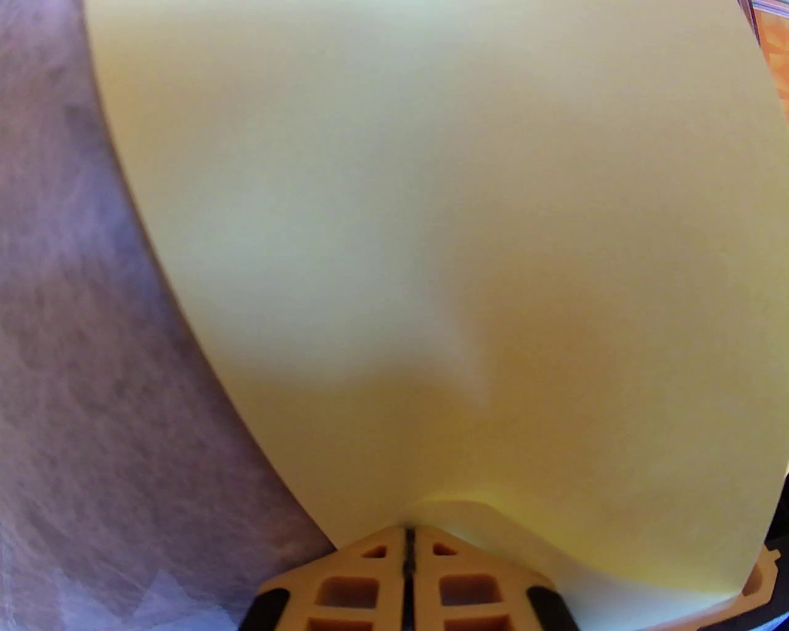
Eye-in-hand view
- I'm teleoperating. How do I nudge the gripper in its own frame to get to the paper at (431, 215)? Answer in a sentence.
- The displacement from the fingertips to the paper at (431, 215) in the end-effector frame is 0.9 centimetres right, 7.2 centimetres up and 0.9 centimetres back.
